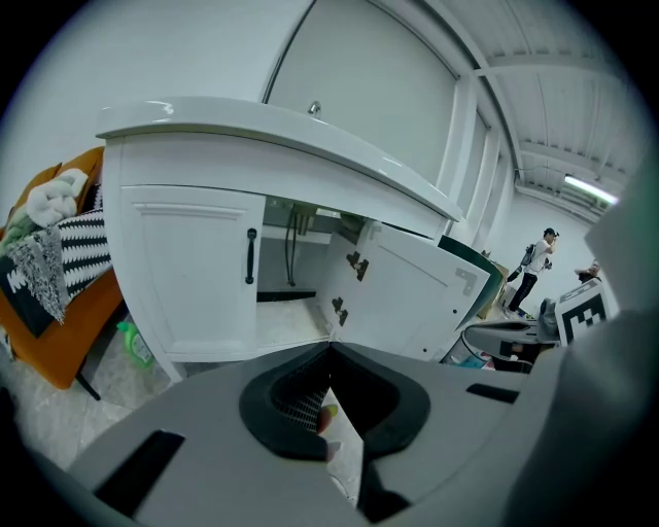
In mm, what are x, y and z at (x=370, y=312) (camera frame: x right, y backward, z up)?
(113, -397, -127)

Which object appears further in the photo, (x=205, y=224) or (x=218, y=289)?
(x=218, y=289)

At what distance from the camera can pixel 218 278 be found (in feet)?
0.962

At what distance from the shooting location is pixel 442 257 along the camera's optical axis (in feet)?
0.784

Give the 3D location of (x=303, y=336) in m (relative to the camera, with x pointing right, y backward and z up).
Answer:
(-0.089, -0.530, -0.258)

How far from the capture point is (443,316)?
0.232 meters

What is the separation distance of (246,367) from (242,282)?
0.295m

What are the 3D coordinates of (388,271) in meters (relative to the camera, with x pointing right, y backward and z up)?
(0.143, -0.350, -0.015)

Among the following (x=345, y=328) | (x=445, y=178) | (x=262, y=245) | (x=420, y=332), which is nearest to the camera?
(x=420, y=332)

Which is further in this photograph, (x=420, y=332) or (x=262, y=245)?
(x=262, y=245)

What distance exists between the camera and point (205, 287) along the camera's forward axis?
0.288 metres

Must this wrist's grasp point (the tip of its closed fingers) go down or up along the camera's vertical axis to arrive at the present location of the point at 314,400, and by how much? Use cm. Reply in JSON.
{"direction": "down", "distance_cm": 3.6}

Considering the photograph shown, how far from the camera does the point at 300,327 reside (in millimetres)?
561

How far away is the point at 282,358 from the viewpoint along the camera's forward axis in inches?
3.21

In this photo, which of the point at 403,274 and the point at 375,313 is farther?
the point at 375,313

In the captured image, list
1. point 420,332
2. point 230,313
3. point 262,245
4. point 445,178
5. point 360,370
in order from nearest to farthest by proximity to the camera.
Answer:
1. point 360,370
2. point 420,332
3. point 230,313
4. point 262,245
5. point 445,178

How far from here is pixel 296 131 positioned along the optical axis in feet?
0.645

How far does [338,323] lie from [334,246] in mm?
295

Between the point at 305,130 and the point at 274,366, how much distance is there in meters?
0.298

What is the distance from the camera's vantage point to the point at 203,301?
0.297m

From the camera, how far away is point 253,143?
20.9cm

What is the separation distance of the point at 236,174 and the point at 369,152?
246mm

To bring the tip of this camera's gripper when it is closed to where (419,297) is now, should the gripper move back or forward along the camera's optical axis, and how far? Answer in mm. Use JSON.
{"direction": "forward", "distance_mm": 167}

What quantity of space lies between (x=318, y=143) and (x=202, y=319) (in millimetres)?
459

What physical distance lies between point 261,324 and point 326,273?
0.329 m

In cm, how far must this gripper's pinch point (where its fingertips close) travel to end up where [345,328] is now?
41.5

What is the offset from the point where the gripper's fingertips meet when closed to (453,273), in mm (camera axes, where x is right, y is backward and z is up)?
(204, -110, 39)
